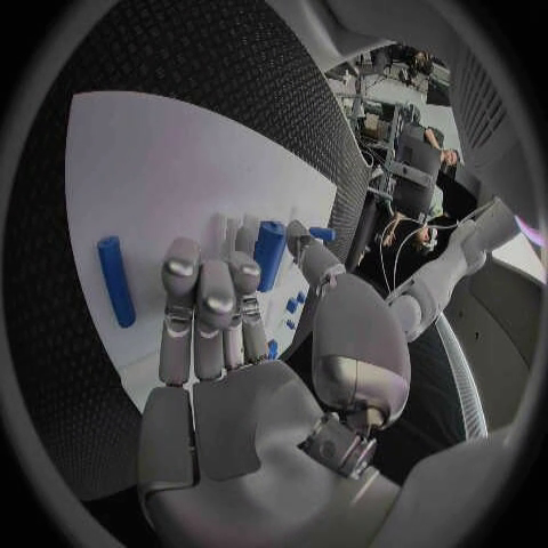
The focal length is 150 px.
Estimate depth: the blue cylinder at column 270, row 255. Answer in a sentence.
The camera is separated from the blue cylinder at column 270, row 255 by 15.1cm.
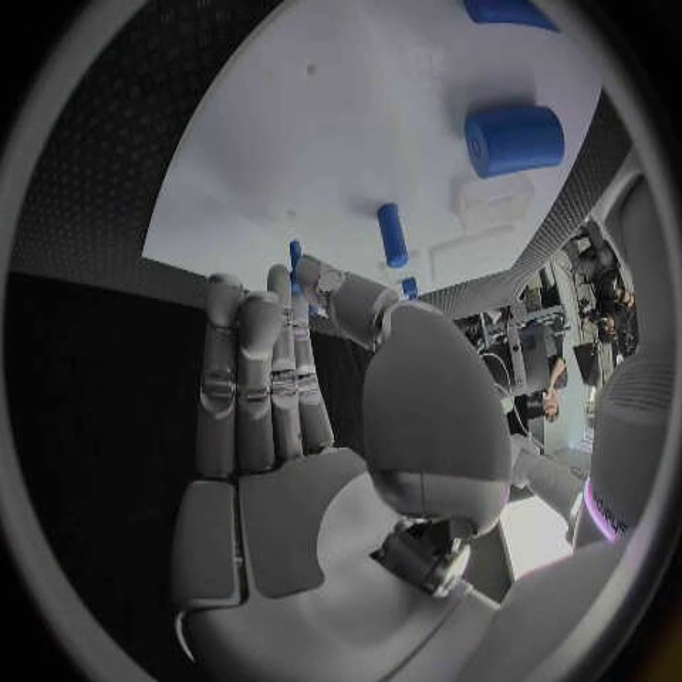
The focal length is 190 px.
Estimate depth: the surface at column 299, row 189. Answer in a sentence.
The camera is separated from the surface at column 299, row 189 by 11.5cm.
